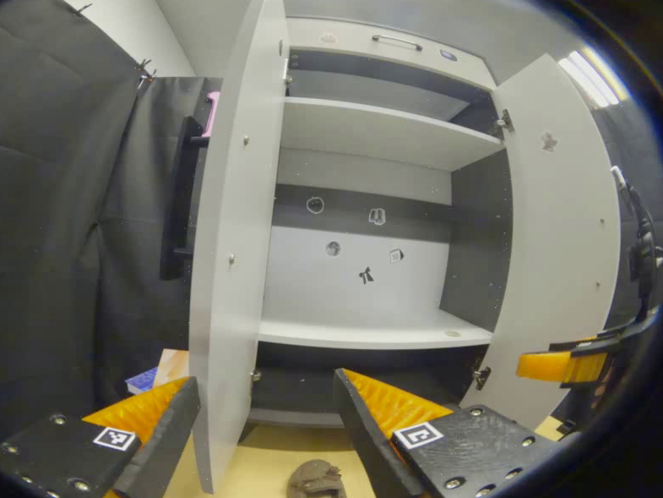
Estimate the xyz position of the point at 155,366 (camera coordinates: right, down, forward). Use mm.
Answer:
(-624, 523, 768)

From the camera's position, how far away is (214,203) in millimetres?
139

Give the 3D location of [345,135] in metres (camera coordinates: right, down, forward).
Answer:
(0.047, -0.295, 0.581)

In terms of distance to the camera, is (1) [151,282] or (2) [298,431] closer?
(2) [298,431]

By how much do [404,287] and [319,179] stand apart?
369 mm

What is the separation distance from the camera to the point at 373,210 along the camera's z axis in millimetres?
653

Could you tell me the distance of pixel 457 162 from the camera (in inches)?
25.89

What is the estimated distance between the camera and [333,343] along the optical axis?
16.07 inches

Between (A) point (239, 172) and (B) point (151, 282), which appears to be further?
(B) point (151, 282)

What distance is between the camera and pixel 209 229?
13.9cm

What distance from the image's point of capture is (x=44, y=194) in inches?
19.40

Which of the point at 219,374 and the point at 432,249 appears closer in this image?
the point at 219,374

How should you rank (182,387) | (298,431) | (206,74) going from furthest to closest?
(206,74) > (298,431) > (182,387)

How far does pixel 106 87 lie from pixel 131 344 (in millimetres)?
1282

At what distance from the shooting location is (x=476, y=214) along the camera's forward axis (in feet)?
2.056

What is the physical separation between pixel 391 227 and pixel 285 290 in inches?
12.27

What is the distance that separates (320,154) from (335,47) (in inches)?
12.85

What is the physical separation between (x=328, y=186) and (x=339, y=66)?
37.8 cm

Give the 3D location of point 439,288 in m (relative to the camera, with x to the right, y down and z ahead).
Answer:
(0.303, 0.121, 0.697)

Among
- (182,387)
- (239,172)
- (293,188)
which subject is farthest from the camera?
(293,188)

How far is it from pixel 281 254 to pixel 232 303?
1.375ft

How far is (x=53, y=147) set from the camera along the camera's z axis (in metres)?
0.487

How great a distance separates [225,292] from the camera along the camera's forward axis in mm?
168
